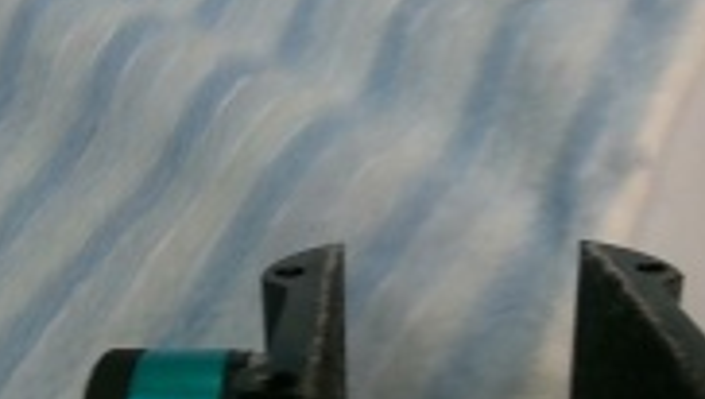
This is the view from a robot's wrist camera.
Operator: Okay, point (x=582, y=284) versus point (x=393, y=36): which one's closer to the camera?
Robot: point (x=582, y=284)
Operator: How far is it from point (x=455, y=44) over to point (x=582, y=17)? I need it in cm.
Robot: approximately 2.5 centimeters
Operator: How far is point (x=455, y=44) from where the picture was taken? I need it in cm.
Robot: approximately 15.6 centimeters
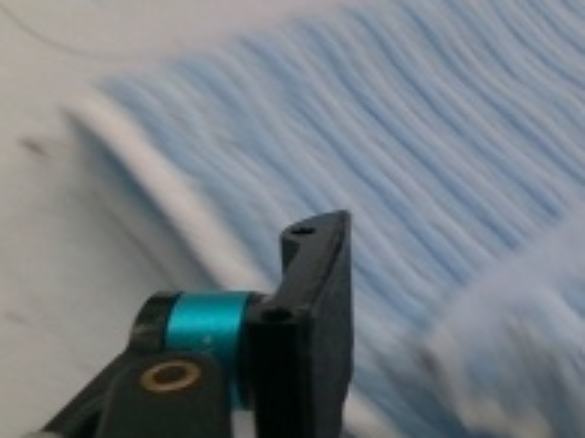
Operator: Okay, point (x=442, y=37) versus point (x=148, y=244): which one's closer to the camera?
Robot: point (x=148, y=244)
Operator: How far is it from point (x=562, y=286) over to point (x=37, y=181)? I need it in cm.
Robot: approximately 11.5 centimeters
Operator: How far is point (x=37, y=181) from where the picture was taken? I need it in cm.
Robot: approximately 15.2 centimeters
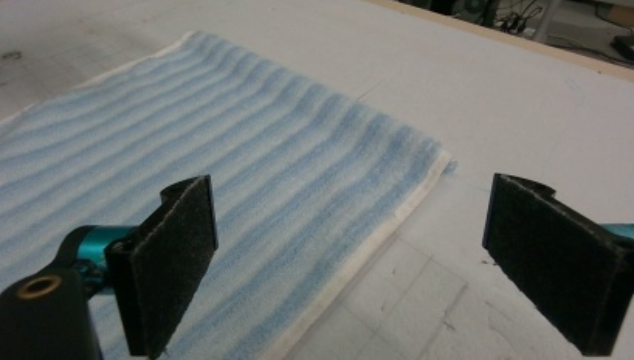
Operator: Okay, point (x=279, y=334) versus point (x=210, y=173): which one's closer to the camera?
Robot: point (x=279, y=334)
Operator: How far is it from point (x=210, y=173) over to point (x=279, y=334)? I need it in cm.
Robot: approximately 10.7 centimeters
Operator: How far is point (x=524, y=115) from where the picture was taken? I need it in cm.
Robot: approximately 25.0 centimeters
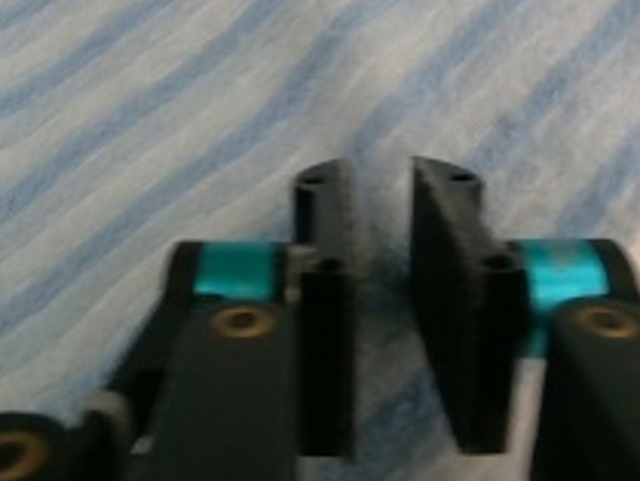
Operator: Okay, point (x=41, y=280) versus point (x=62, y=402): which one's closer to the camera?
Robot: point (x=62, y=402)
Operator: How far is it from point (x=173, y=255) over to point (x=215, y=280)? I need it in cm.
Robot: approximately 0.7 centimeters
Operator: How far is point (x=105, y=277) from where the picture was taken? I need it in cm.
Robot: approximately 11.6 centimeters
